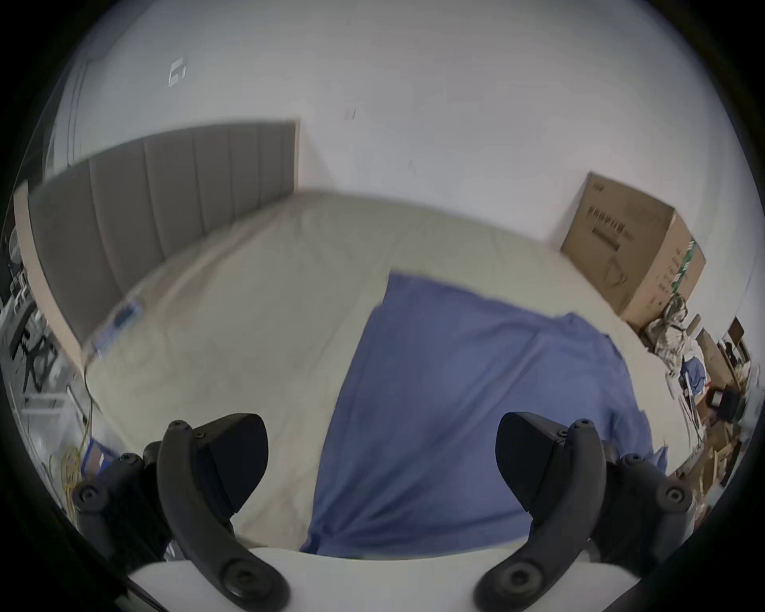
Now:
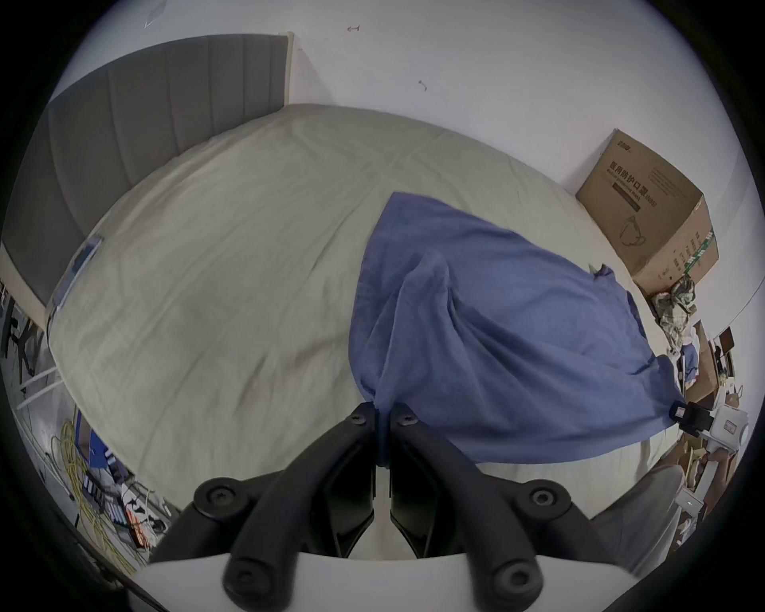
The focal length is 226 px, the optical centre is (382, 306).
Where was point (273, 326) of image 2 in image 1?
[298, 394]
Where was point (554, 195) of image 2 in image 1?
[537, 254]
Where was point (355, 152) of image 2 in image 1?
[355, 246]
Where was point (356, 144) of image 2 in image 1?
[356, 238]
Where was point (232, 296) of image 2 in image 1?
[266, 371]
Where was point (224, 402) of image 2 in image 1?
hidden
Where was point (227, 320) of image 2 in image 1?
[264, 388]
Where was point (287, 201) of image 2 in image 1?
[303, 296]
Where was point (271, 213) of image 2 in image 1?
[291, 307]
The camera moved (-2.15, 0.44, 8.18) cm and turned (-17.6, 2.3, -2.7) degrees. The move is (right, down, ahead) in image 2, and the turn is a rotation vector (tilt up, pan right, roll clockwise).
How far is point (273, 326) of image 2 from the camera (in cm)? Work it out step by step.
Match in image 1: (298, 394)
Lens distortion: too large to triangulate
Estimated depth ~ 16.9 cm
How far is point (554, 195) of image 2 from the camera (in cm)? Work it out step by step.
Match in image 1: (537, 254)
Lens distortion: too large to triangulate
Estimated depth ~ 59.9 cm
